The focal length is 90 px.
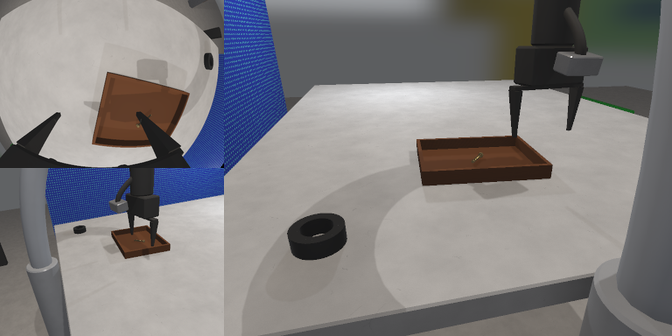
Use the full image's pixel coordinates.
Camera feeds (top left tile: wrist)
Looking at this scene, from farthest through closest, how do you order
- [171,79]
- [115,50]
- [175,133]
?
[175,133], [171,79], [115,50]

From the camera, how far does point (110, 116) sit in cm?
16.1

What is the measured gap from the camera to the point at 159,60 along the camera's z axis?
0.499 ft

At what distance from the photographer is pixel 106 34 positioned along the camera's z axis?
0.445ft

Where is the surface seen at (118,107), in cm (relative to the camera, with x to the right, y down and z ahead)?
(1.2, 4.2, 15.9)

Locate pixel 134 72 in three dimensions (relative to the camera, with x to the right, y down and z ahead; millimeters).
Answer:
(40, -19, 152)

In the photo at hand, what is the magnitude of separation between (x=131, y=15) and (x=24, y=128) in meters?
0.408

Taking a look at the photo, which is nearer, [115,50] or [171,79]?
[115,50]

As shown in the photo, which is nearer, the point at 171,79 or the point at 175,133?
the point at 171,79

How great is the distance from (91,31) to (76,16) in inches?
1.94

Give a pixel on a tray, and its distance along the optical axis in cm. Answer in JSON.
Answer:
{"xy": [130, 102], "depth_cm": 15.9}

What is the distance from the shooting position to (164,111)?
172mm

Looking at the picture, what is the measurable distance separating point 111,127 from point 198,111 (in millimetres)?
303

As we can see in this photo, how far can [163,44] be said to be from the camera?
14.7 centimetres

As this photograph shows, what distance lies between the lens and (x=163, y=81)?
0.161 m

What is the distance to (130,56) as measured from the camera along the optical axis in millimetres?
146

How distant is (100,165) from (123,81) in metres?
0.277

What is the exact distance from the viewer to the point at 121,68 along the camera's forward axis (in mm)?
149
